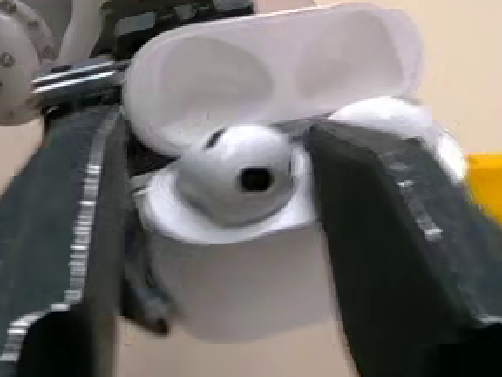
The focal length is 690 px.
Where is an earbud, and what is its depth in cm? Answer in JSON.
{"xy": [237, 175], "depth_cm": 10.2}
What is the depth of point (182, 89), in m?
0.109
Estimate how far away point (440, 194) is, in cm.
7.1
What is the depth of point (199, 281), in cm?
10.7
